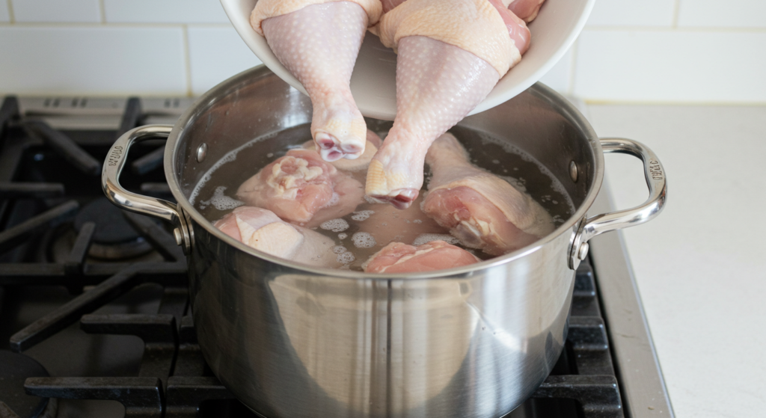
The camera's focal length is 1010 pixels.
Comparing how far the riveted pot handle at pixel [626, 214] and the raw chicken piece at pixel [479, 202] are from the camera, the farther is the raw chicken piece.
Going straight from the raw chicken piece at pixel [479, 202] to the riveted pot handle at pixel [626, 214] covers 0.118 meters.
